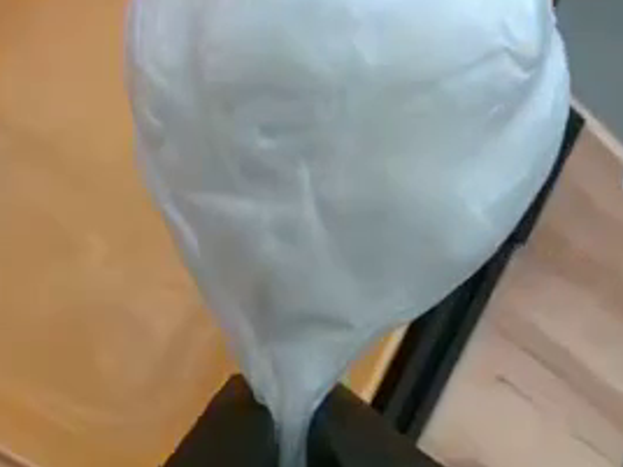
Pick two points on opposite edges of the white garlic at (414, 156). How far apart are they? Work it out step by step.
Actual span ~ 4.7 cm
Opposite edges: (180, 242), (571, 100)
Apparent span = sqrt((571 - 180)**2 + (242 - 100)**2) = 416 px
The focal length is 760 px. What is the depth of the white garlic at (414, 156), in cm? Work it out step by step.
Distance = focal length * actual span / apparent span = 760 * 4.7 / 416 = 8.6 cm
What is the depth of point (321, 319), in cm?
8.9
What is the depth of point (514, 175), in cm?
8.3
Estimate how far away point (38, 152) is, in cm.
23.9
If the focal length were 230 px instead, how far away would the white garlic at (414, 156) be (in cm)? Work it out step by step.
Distance = focal length * actual span / apparent span = 230 * 4.7 / 416 = 2.6 cm
